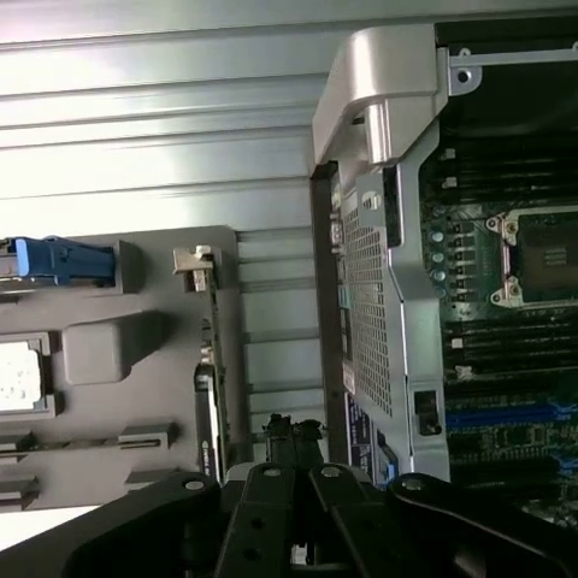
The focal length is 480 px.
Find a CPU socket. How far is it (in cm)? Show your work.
Pixel: (556, 247)
Endpoints: (548, 207), (554, 306)
Span in pixels = sqrt((554 - 548)**2 + (306 - 207)**2) = 99 px
Physical span ~ 7.5 cm
Depth = focal length * physical span / span in pixels = 480 * 7.5 / 99 = 36.4 cm
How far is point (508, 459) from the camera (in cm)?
35.8
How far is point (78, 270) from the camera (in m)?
0.262
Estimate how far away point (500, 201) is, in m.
0.352
